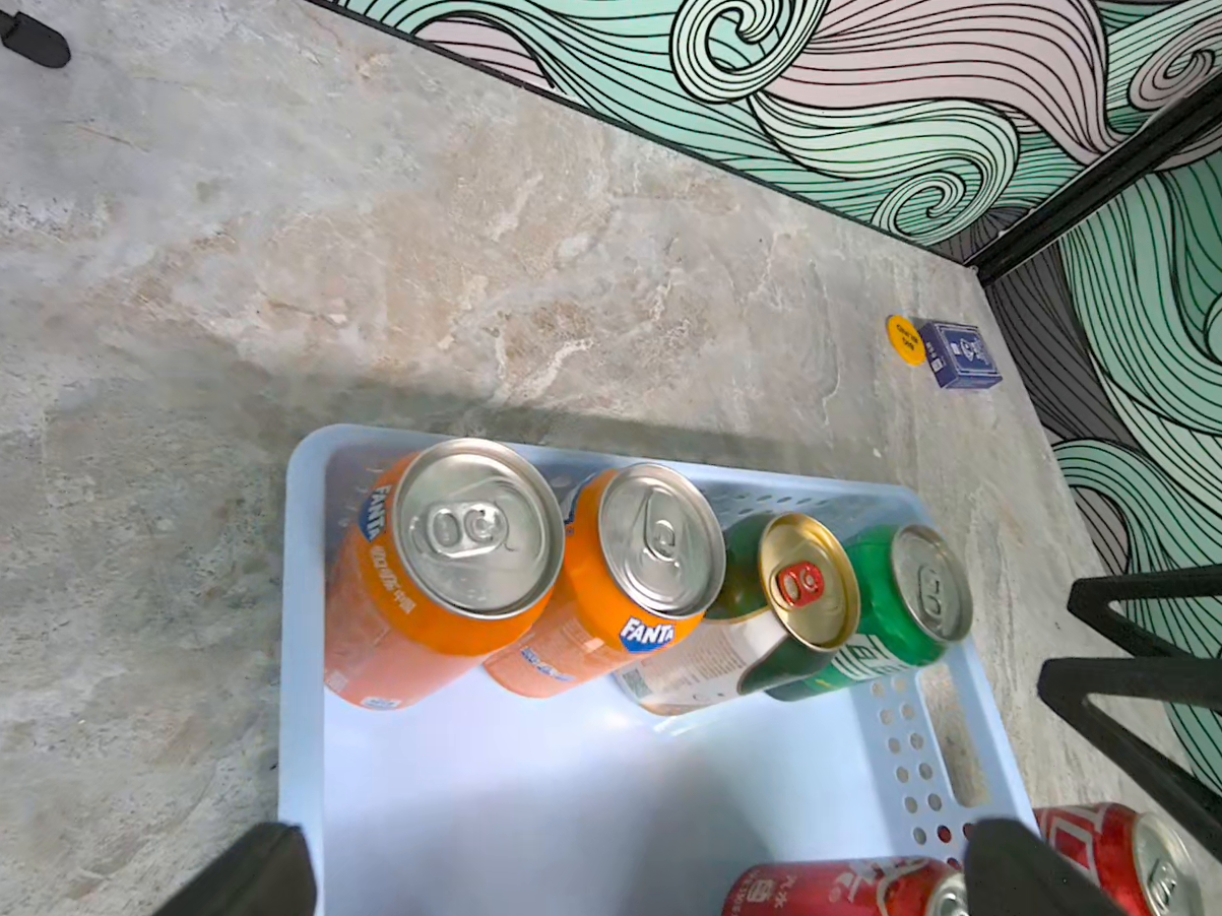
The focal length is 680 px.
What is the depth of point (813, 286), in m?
0.603
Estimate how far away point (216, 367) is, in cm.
29.7
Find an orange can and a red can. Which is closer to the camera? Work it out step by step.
Orange can: at (448, 564), depth ~ 19.8 cm
Red can: at (1118, 843), depth ~ 32.9 cm
Depths: 19.8 < 32.9
Answer: orange can
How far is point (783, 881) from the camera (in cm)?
29.7
